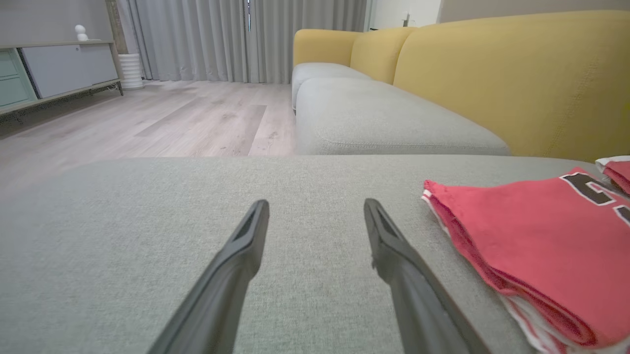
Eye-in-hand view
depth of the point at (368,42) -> 1.95 m
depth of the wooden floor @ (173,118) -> 1.75 m
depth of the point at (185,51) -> 3.10 m
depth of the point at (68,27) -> 1.99 m
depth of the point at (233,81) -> 3.31 m
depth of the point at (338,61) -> 2.50 m
